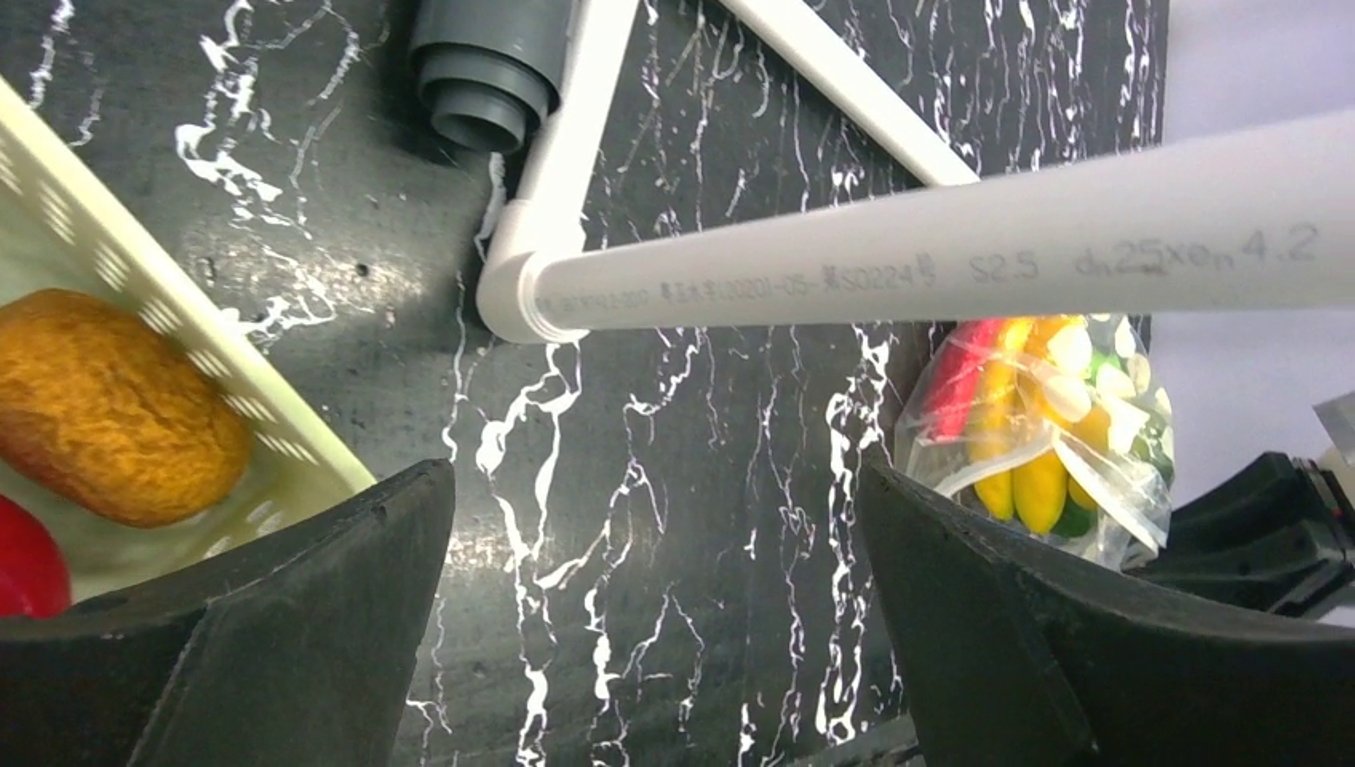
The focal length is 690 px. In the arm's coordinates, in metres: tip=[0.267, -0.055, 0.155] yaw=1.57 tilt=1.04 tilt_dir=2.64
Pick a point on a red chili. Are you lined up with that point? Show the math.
Red chili: pixel (948, 403)
Going straight down, the gripper lands at: (419, 430)
Gap right in the picture ≈ 0.322 m
Gap up in the picture ≈ 0.004 m
Picture right, in the arm's axes = (cos(yaw), sin(yaw)) = (cos(1.57), sin(1.57)) = (0.001, 1.000)
Picture up, in the arm's axes = (-sin(yaw), cos(yaw)) = (-1.000, 0.001)
Move = gap right · picture right + gap up · picture up = 0.322 · (0.001, 1.000) + 0.004 · (-1.000, 0.001) = (-0.004, 0.322) m
Target = tip + move = (0.267, -0.055) + (-0.004, 0.322) = (0.263, 0.267) m
Length of the move = √((-0.004)² + 0.322²) = 0.322 m
Lined up (within 0.02 m)? 0.322 ≥ 0.02, so no
